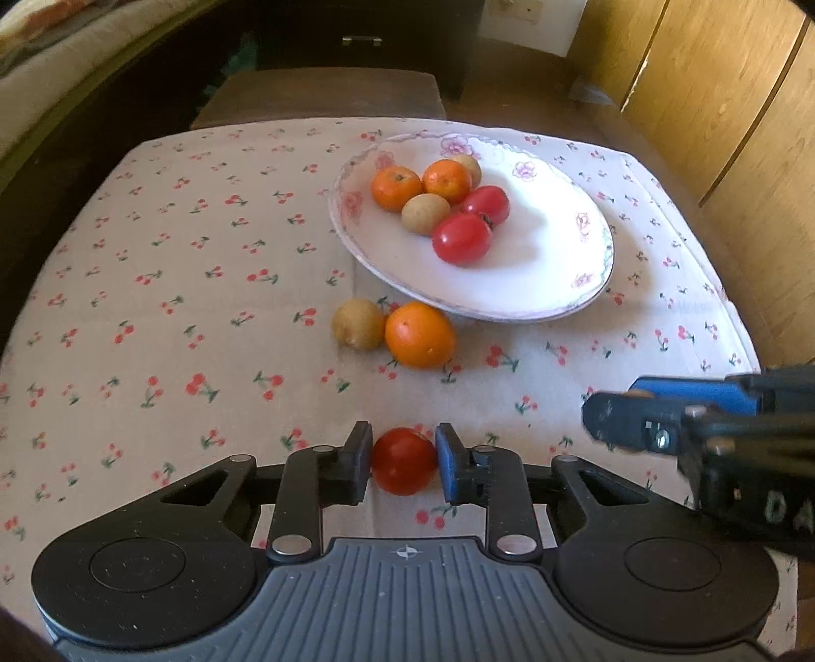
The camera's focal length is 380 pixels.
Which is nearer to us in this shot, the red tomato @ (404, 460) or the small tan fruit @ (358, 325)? the red tomato
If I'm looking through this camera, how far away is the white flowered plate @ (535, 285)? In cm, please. approximately 22.7cm
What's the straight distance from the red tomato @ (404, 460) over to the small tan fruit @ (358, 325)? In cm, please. approximately 7.3cm
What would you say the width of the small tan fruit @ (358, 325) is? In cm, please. approximately 2.7cm
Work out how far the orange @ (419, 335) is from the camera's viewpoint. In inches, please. approximately 6.9in
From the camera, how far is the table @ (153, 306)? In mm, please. approximately 193mm
